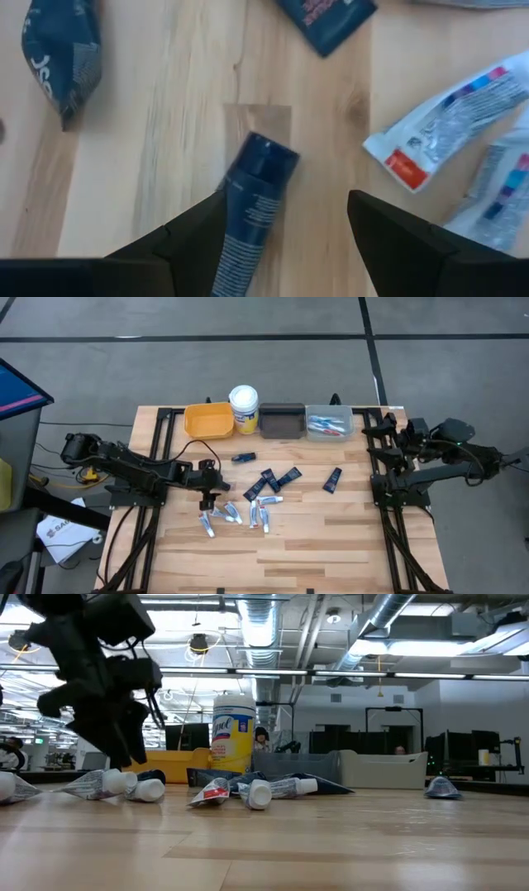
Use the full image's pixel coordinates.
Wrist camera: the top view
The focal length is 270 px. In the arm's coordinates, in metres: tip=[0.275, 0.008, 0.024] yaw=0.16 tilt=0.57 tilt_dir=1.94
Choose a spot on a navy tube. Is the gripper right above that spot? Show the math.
Navy tube: at (252, 216)
Spot straight below the gripper: (295, 200)
Gap right in the picture ~ -0.020 m
Gap up in the picture ~ -0.008 m
Picture right, in the arm's axes = (cos(yaw), sin(yaw)) = (cos(0.16), sin(0.16)) = (0.987, 0.159)
Picture up, in the arm's axes = (-sin(yaw), cos(yaw)) = (-0.159, 0.987)
Move = gap right * picture right + gap up * picture up = -0.020 * (0.987, 0.159) + (-0.008) * (-0.159, 0.987) = (-0.018, -0.011) m
Goal = tip + move = (0.275, 0.008) + (-0.018, -0.011) = (0.257, -0.003) m
Distance to move = sqrt((-0.018)**2 + (-0.011)**2) = 0.021 m
Lined up (within 0.02 m)? 0.021 >= 0.02, so no
